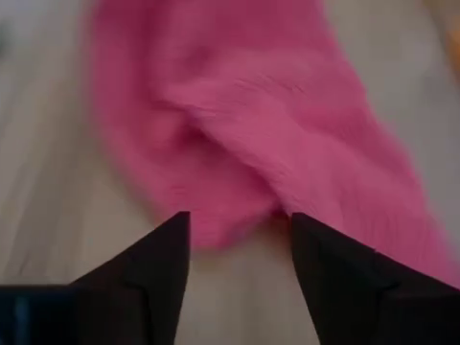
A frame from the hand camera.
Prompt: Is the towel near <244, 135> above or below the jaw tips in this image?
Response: In the image, the towel near <244, 135> is above the jaw tips.

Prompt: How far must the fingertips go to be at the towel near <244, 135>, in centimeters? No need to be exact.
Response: Close to 4 centimeters.

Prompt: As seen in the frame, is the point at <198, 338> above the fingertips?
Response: No.

